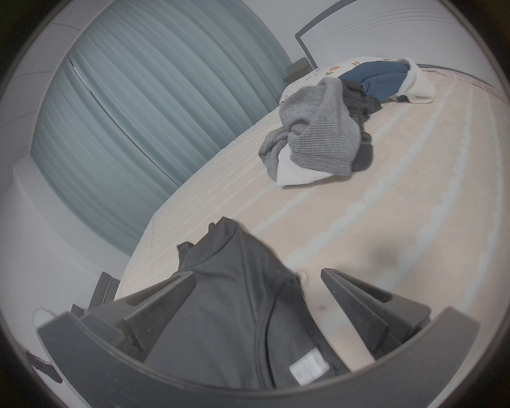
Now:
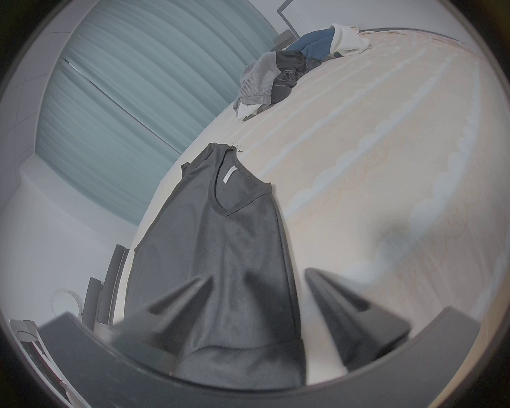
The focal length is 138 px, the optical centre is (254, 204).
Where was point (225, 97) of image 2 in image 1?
[233, 128]
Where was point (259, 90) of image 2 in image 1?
[340, 149]
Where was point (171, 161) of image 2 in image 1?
[167, 192]
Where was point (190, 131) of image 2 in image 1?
[191, 161]
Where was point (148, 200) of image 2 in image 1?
[139, 229]
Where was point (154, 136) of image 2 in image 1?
[150, 162]
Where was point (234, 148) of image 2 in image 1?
[299, 284]
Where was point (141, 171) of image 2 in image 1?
[133, 198]
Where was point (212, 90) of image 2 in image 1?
[219, 118]
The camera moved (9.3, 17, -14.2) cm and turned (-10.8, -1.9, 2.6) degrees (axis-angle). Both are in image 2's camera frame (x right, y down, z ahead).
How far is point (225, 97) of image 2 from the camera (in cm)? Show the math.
Match in image 1: (233, 128)
Lens distortion: too large to triangulate
Depth ≈ 117.4 cm
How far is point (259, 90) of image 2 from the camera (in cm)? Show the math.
Match in image 1: (340, 149)
Lens distortion: too large to triangulate
Depth ≈ 26.8 cm
